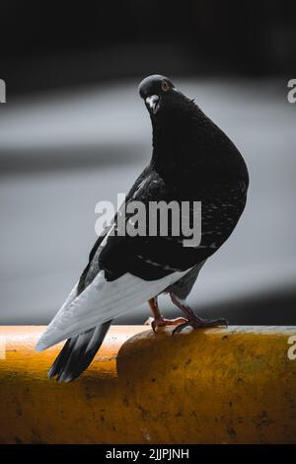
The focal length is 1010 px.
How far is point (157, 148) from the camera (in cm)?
95.5
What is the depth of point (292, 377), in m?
0.807
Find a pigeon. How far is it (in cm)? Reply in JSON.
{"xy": [154, 256], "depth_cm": 91.3}
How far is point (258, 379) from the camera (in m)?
0.823
